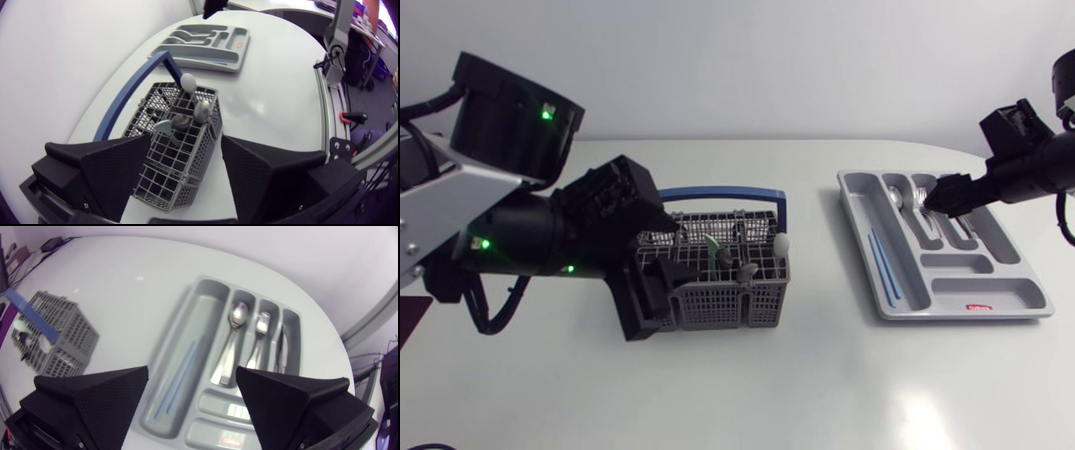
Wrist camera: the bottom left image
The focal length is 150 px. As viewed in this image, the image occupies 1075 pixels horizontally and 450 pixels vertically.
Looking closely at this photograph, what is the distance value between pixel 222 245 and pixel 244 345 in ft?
1.411

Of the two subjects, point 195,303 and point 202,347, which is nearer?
point 202,347

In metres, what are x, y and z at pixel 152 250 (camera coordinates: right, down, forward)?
(-0.174, -0.326, 0.481)

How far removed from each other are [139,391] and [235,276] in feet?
1.475

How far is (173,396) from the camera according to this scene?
26.4 centimetres

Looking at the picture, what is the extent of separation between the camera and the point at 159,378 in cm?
26.7

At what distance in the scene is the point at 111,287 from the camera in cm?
38.0

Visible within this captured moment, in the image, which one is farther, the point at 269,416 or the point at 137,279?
the point at 137,279

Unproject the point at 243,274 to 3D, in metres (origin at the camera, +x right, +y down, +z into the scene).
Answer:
(0.150, -0.208, 0.457)

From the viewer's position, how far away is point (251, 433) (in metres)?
0.242

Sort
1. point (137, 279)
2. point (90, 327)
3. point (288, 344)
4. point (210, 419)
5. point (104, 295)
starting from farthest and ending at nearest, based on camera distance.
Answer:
point (137, 279) > point (104, 295) > point (288, 344) > point (90, 327) > point (210, 419)

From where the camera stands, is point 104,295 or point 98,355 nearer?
point 98,355

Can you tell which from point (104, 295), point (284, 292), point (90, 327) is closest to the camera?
point (90, 327)

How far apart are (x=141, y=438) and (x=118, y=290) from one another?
0.377m

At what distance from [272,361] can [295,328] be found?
4.71 inches

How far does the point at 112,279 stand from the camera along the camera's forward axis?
0.395 m

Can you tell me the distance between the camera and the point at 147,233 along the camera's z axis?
1.751 feet

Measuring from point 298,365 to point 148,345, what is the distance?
324mm

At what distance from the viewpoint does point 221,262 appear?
0.474 m

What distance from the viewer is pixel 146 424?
0.232 meters

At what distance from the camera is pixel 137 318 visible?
33.9cm

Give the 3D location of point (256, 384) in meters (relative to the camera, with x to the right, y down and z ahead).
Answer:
(0.032, 0.026, 0.078)

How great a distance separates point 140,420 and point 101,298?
338 mm
